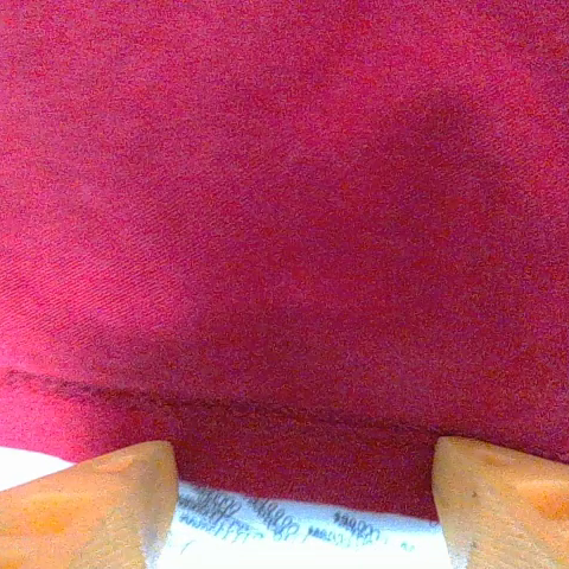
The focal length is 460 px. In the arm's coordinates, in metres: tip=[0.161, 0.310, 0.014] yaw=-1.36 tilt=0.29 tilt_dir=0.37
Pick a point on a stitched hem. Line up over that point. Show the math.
Stitched hem: pixel (296, 433)
Spot straight below the gripper: (306, 455)
Error right in the image ≈ -0.001 m
Error up in the image ≈ 0.004 m
Image right, in the arm's axes = (cos(yaw), sin(yaw)) = (cos(-1.36), sin(-1.36)) = (0.209, -0.978)
Image up, in the arm's axes = (-sin(yaw), cos(yaw)) = (0.978, 0.209)
Move = error right · image right + error up · image up = -0.001 · (0.209, -0.978) + 0.004 · (0.978, 0.209) = (0.004, 0.002) m
Goal = tip + move = (0.161, 0.310) + (0.004, 0.002) = (0.165, 0.312) m
Length of the move = √(0.004² + 0.002²) = 0.004 m
Lined up before the move (within 0.02 m)? 0.004 < 0.02, so yes
